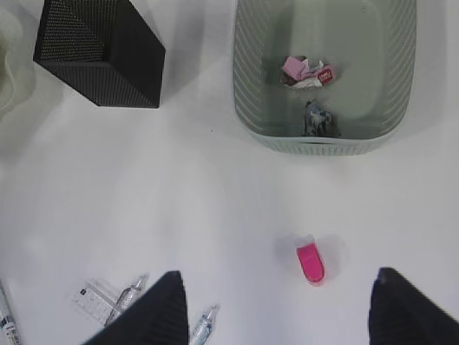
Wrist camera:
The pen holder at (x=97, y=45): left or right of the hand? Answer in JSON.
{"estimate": "left"}
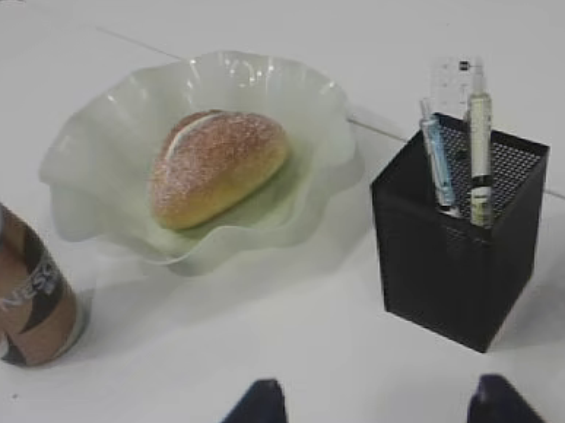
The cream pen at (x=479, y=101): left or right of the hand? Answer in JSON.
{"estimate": "right"}
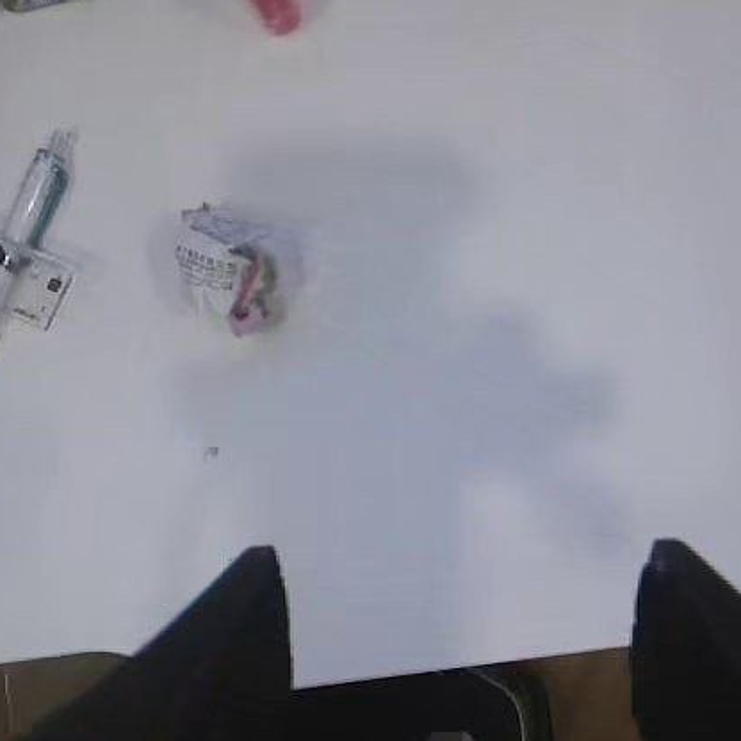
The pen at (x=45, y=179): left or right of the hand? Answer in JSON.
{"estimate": "left"}
